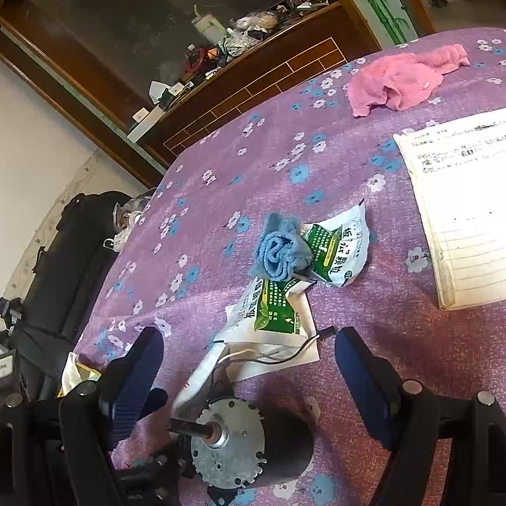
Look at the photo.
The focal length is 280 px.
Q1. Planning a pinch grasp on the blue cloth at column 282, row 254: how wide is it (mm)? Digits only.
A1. 37

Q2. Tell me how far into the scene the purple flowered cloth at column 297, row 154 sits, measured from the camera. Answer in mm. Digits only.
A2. 326

